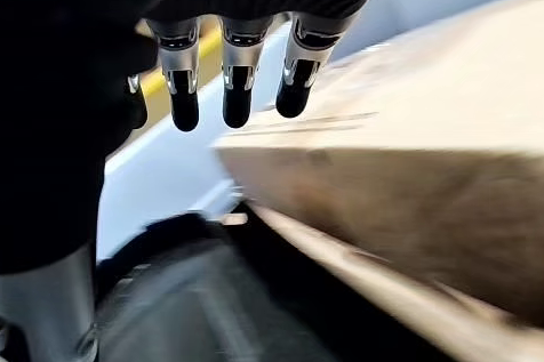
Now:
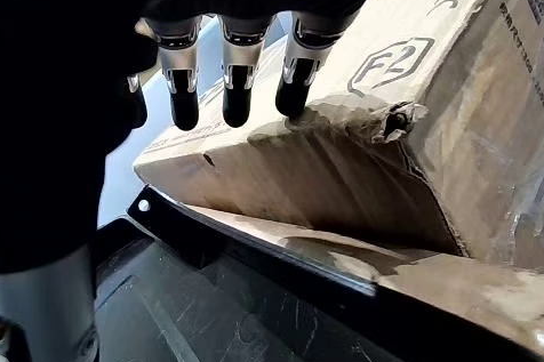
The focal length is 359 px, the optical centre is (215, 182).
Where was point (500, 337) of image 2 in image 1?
out of view
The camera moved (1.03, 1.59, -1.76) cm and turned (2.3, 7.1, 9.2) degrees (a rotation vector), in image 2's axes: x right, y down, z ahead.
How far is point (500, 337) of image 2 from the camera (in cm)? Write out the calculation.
Match in image 1: out of view, so can't triangulate
Estimated depth ≈ 7.3 cm
